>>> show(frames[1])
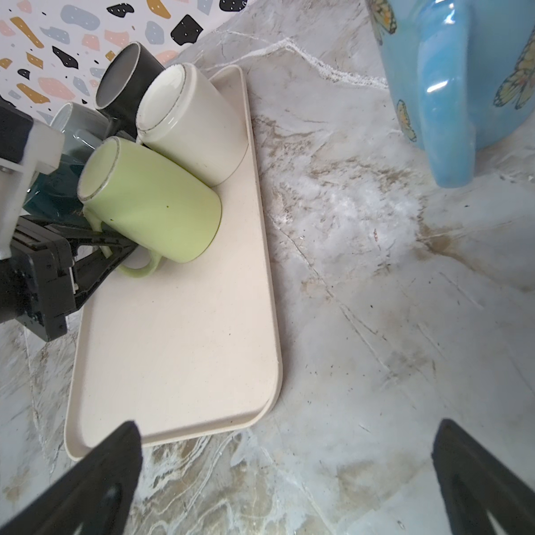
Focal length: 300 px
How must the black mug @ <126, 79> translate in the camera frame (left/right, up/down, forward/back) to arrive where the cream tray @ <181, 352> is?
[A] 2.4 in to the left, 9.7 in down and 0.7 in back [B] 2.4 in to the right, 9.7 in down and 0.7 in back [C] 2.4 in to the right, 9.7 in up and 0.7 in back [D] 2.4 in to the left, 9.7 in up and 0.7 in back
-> [B] 2.4 in to the right, 9.7 in down and 0.7 in back
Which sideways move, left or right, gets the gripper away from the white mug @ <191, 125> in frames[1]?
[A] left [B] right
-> [B] right
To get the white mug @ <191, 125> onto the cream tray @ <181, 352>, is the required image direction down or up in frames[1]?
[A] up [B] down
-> [B] down
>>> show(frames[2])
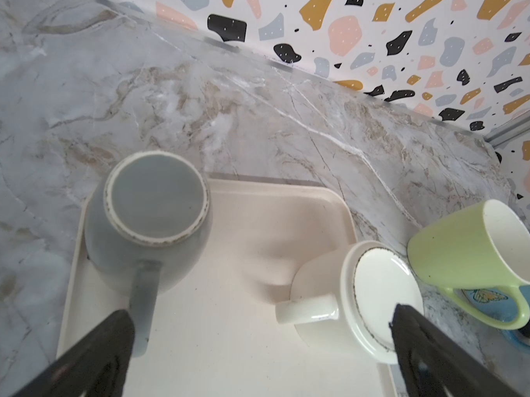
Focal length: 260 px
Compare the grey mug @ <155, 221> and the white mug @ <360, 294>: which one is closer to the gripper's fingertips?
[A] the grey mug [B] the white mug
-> [A] the grey mug
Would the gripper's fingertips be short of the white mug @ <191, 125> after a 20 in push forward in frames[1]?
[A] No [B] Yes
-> [A] No
